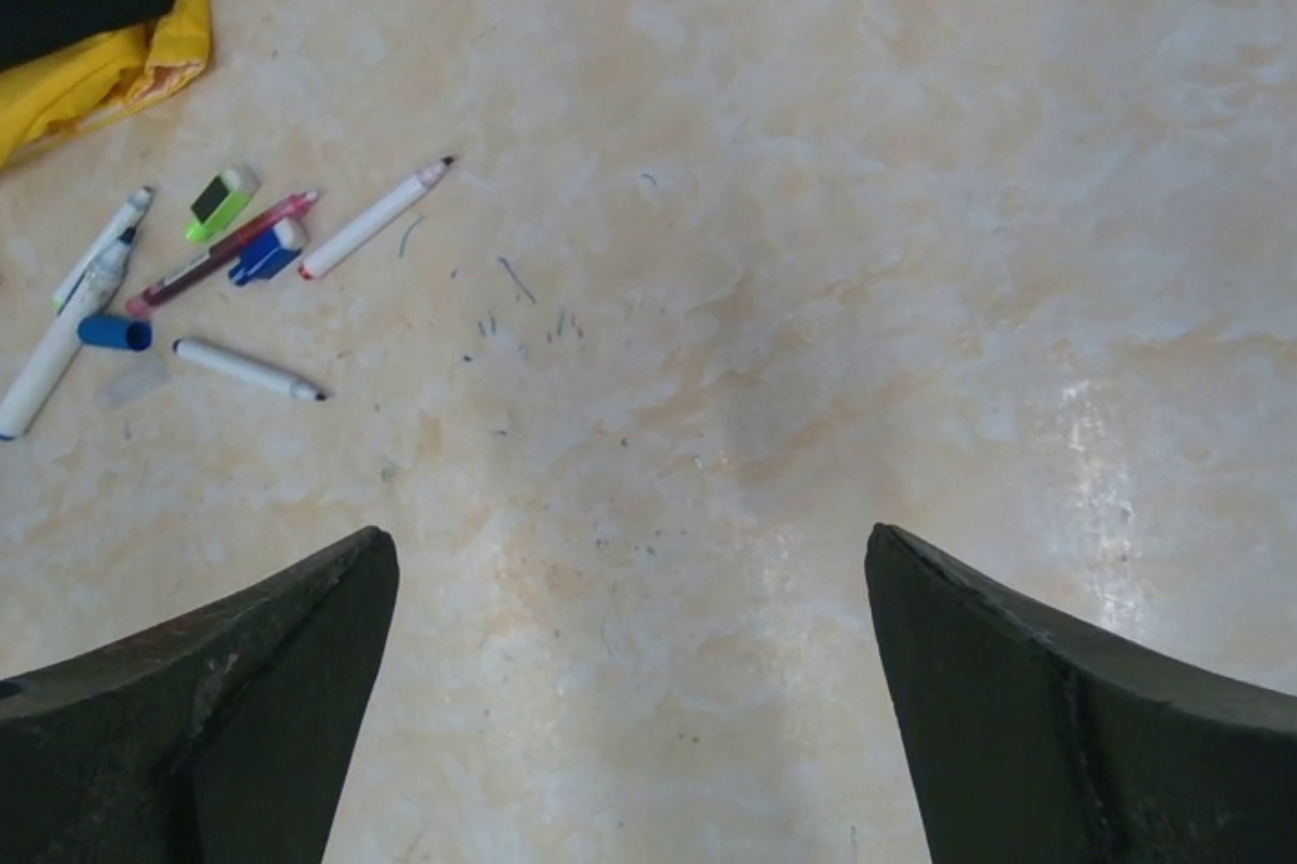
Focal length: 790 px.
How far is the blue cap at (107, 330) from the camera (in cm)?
36.8
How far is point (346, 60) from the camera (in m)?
0.335
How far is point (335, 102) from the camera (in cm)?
33.8
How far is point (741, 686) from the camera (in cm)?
29.8
